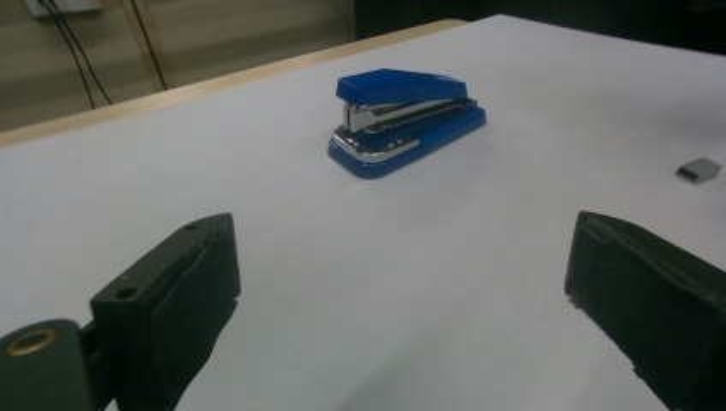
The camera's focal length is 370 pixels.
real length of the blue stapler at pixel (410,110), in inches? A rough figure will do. 4
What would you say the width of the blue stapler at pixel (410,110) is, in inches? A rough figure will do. 3
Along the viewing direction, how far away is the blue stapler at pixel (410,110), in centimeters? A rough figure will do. 28
